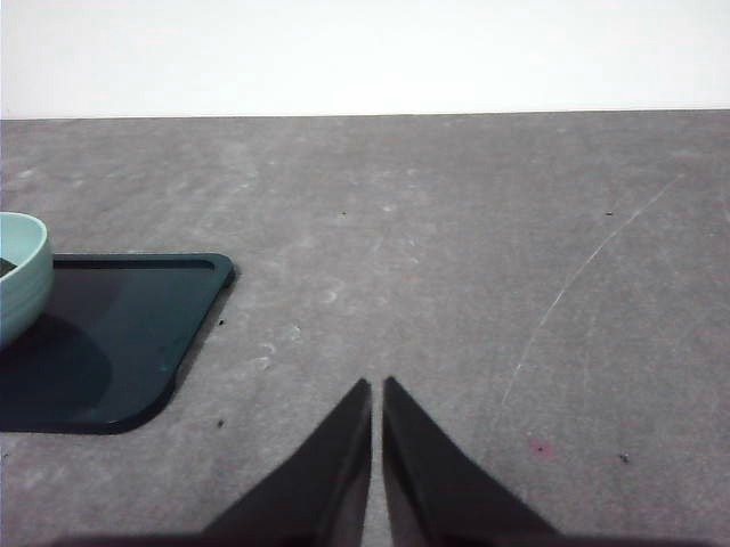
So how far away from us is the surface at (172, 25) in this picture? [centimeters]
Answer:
The depth is 65.6 cm.
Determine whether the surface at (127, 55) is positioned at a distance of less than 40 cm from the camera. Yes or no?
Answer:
No
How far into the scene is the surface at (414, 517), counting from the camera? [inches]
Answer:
Its depth is about 3.2 in.
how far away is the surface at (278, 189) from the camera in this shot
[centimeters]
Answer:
It's about 50.5 cm away.
